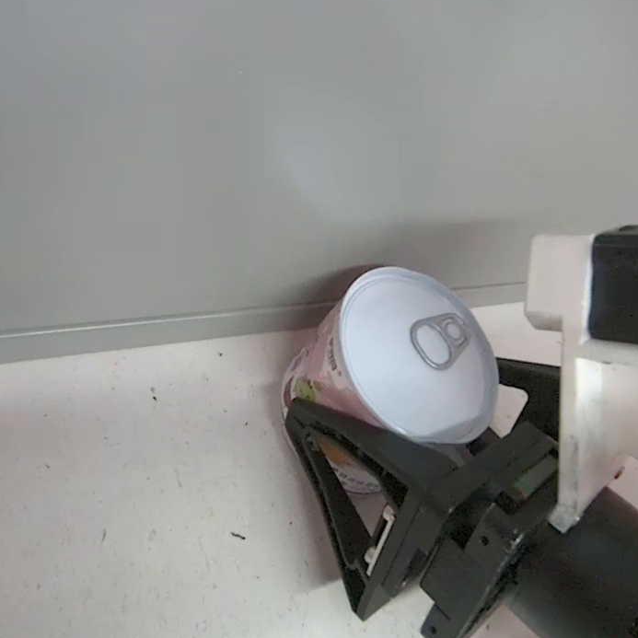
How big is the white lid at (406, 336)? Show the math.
Actual size ≈ 7.2 cm
Edges: (373, 270), (459, 442)
Size in pixels = √((459 − 373)² + (442 − 270)²) = 192 px
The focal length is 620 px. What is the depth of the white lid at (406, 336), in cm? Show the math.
Depth = focal length × actual size ÷ size in pixels = 620 × 7.2 ÷ 192 = 23.2 cm
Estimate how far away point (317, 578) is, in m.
0.253
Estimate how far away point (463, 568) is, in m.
0.201
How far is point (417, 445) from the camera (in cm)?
22.0
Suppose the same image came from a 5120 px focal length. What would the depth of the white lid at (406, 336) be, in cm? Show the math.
Depth = focal length × actual size ÷ size in pixels = 5120 × 7.2 ÷ 192 = 192.0 cm
